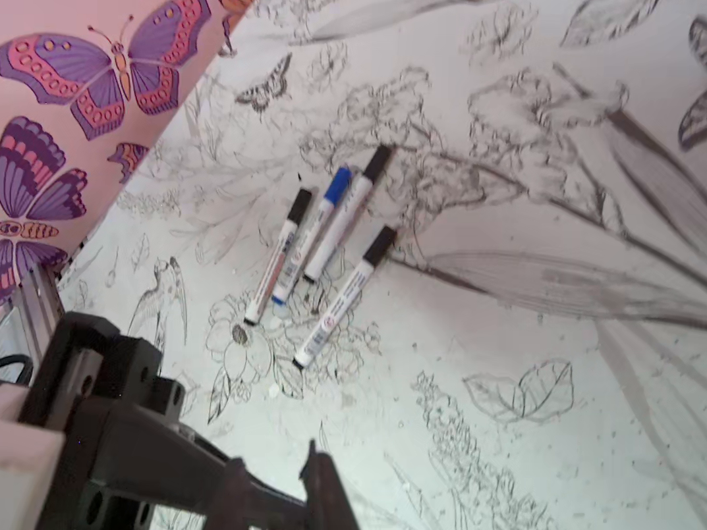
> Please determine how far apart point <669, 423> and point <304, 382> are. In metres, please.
Close to 0.24 metres.
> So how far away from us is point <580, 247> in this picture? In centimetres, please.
Depth: 33 centimetres.
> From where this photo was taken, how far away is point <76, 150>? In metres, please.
Close to 0.59 metres.
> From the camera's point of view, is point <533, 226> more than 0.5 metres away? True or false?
False
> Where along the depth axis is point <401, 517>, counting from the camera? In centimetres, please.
Point <401, 517> sits about 33 centimetres away.
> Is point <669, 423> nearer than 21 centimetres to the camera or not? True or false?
False
